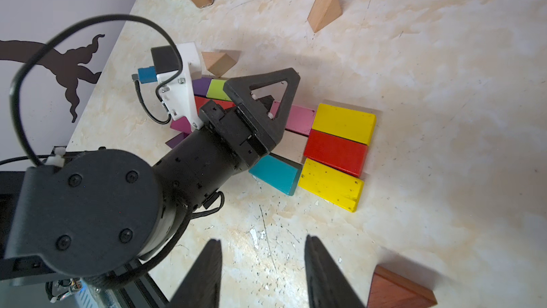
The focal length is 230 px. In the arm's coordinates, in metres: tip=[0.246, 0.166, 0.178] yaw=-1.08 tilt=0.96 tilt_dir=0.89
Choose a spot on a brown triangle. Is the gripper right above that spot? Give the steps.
Brown triangle: at (398, 295)
Going straight down, the gripper lands at: (344, 234)
Error right in the picture ≈ 0.041 m
Error up in the picture ≈ -0.038 m
Picture right, in the arm's axes = (cos(yaw), sin(yaw)) = (cos(-1.08), sin(-1.08)) = (0.471, -0.882)
Picture up, in the arm's axes = (-sin(yaw), cos(yaw)) = (0.882, 0.471)
Move = error right · picture right + error up · picture up = 0.041 · (0.471, -0.882) + (-0.038) · (0.882, 0.471) = (-0.014, -0.054) m
Target = tip + move = (0.246, 0.166) + (-0.014, -0.054) = (0.232, 0.112) m
Length of the move = √((-0.014)² + (-0.054)²) = 0.056 m
Lined up (within 0.02 m)? 0.056 ≥ 0.02, so no
